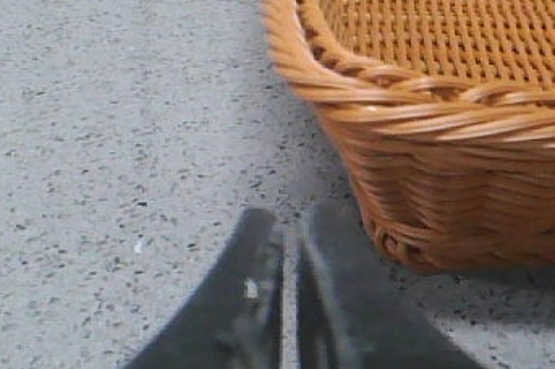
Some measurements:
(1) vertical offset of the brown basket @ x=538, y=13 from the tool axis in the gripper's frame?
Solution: 26 millimeters down
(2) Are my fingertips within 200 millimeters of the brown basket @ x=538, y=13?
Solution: no
